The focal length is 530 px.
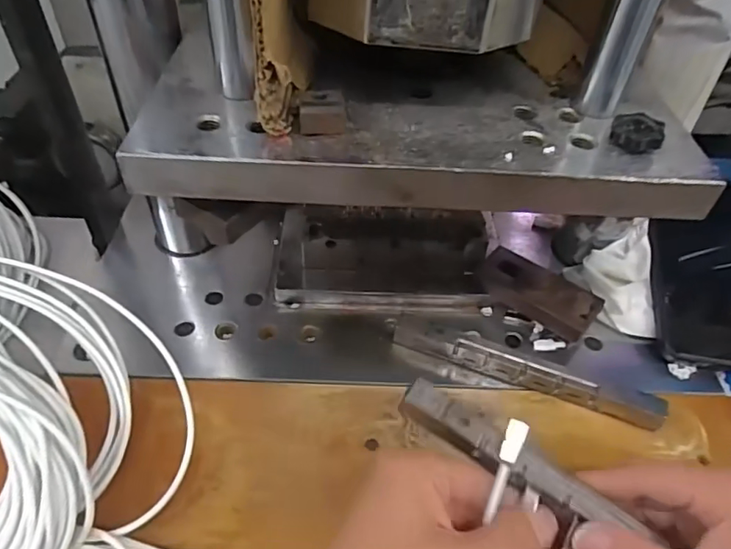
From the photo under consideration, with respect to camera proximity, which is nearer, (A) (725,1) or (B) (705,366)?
(A) (725,1)

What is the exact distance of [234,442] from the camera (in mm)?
327

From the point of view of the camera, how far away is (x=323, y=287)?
40.8 cm

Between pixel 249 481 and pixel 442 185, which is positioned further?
pixel 249 481

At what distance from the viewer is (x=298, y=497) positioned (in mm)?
311

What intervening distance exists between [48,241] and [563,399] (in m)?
0.447

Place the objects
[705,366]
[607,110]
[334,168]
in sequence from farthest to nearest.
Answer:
[705,366] > [607,110] > [334,168]

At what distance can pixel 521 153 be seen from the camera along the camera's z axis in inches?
10.09

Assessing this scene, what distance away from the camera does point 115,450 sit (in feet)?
0.979

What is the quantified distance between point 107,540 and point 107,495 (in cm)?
2.9

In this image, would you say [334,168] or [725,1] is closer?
[334,168]

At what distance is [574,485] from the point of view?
26.3 cm

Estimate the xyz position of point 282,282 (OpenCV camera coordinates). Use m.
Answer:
(-0.063, 0.006, 0.406)

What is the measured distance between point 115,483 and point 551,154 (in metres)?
0.292

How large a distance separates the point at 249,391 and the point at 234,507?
72mm

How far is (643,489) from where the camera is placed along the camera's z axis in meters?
0.257

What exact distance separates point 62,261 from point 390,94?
35.6cm

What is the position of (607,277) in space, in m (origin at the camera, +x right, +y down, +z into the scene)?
(0.187, 0.002, 0.411)

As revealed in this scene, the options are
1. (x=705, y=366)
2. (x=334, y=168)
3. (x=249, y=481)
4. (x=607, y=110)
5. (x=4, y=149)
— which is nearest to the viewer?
(x=334, y=168)

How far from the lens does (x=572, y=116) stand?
28.7 cm

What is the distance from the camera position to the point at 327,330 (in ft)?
1.293

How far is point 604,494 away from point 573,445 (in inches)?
2.44

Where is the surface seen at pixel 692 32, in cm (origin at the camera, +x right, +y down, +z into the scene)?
(18.9, -14.0, 30.7)
